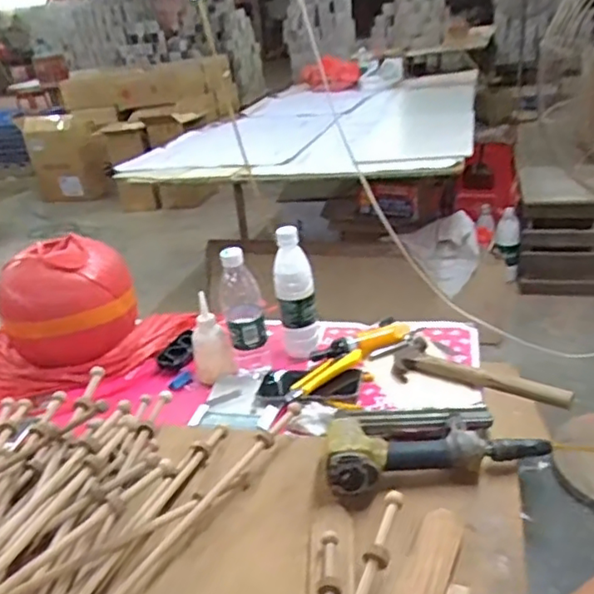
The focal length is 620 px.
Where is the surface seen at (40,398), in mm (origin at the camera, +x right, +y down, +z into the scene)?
(-401, 158, 975)

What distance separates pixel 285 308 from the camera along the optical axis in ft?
3.304

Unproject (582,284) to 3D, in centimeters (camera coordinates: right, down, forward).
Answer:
(93.5, -4.2, 204.2)

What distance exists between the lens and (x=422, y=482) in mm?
742

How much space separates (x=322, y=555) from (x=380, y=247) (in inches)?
60.77

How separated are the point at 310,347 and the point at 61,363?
1.351 feet

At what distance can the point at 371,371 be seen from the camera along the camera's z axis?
0.960m

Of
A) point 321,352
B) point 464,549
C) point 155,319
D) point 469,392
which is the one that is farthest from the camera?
point 155,319

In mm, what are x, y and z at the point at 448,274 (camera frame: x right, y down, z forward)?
(494, -75, 2033)

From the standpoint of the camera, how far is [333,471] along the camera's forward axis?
72.0 centimetres

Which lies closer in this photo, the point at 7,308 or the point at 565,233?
the point at 7,308

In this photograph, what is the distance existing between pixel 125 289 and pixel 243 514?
0.448m

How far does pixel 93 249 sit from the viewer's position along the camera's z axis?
1034 mm

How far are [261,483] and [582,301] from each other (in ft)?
5.376

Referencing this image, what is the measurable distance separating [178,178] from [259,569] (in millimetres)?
1344

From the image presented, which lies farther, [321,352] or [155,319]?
[155,319]

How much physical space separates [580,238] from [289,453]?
1508mm

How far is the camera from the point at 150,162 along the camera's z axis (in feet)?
6.866

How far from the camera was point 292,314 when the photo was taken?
3.326ft

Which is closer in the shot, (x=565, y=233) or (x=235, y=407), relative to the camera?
(x=235, y=407)

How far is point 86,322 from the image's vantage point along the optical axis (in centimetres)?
101.1

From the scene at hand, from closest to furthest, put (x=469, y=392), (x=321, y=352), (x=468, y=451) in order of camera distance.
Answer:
(x=468, y=451)
(x=469, y=392)
(x=321, y=352)

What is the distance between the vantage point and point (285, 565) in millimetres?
678
